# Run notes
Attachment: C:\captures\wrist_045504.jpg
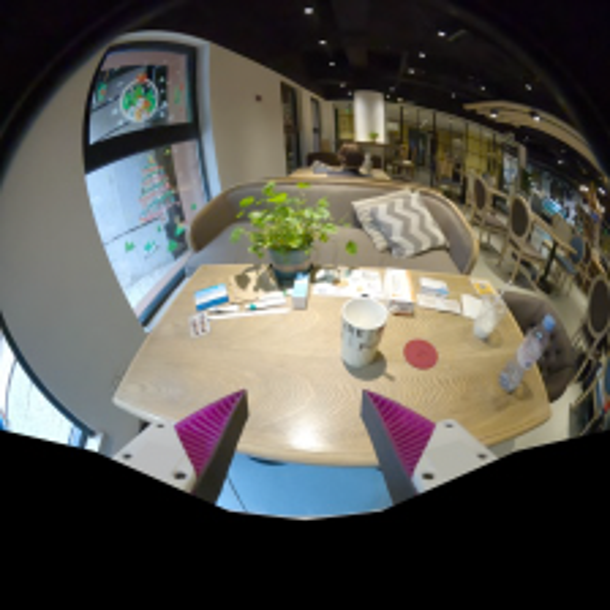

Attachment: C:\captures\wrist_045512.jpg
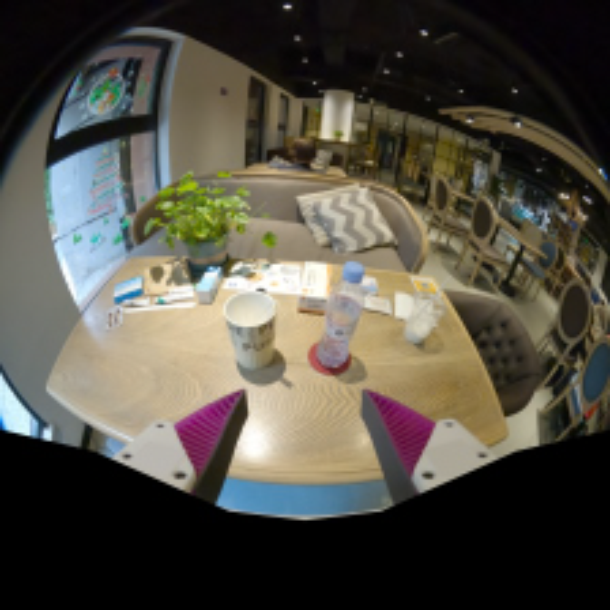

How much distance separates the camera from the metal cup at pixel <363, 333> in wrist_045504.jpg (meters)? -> 0.42 m.
